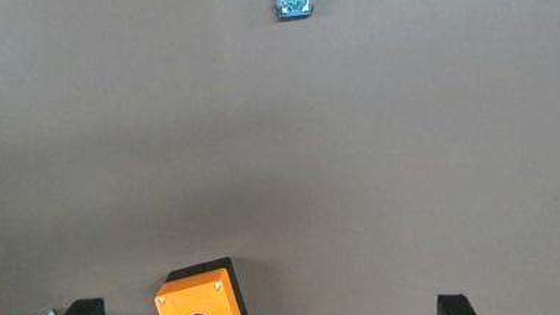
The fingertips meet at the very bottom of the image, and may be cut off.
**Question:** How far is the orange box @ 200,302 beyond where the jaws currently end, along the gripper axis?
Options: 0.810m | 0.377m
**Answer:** 0.377m

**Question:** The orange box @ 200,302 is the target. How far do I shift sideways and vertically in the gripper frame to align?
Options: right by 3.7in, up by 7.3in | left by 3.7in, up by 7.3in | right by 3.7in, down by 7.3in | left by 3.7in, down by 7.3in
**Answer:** left by 3.7in, down by 7.3in

